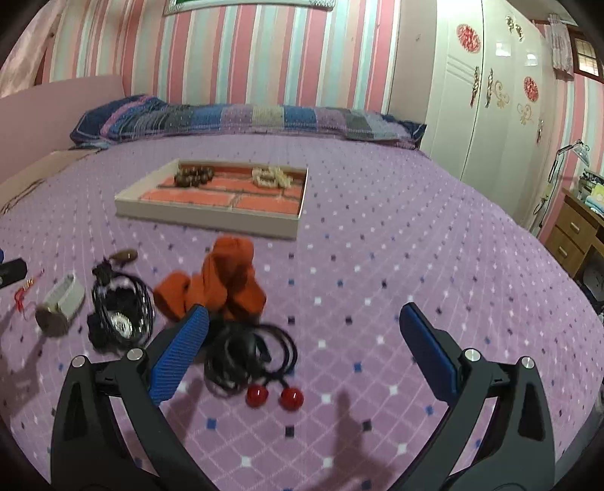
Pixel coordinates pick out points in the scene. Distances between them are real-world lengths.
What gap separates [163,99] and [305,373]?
211.8cm

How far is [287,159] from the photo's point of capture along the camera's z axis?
660 millimetres

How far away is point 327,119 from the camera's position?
1.118 meters

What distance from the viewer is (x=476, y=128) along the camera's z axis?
1087 mm

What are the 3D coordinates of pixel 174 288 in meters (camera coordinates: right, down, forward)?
(-0.087, 0.032, 0.141)

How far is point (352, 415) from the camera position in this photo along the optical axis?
12.9 cm

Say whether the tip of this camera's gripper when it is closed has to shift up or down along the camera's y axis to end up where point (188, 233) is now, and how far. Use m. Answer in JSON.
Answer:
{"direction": "up", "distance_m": 0.047}

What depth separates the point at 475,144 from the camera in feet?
3.779

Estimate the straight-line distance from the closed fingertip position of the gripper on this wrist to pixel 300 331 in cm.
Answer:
7.9

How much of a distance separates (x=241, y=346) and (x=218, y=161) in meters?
0.478

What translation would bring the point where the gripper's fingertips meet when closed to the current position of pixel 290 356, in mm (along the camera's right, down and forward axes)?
(-9, 57, 43)

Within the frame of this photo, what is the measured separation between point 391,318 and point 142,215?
0.389m

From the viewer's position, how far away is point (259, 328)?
19.3 cm

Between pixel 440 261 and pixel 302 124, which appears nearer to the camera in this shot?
pixel 440 261

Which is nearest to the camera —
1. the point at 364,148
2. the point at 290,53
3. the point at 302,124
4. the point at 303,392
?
the point at 303,392

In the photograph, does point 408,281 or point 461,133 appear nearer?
point 408,281

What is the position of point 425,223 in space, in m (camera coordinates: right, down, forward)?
(0.240, -0.033, 0.407)

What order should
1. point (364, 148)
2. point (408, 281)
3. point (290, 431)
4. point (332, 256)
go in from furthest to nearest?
point (364, 148) → point (332, 256) → point (408, 281) → point (290, 431)

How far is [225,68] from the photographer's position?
135.4cm

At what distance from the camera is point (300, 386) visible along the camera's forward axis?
0.150 m

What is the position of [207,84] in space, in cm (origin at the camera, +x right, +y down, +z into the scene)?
(-73.3, -121.7, 141.0)

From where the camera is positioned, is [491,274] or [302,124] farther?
[302,124]

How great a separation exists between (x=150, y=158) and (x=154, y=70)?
4.774 feet

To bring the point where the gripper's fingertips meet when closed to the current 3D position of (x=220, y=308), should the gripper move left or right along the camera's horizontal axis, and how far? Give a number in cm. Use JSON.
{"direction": "left", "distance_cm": 5.8}

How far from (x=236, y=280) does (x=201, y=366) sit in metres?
0.077

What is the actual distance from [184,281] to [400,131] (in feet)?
4.664

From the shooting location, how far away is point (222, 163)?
0.511 metres
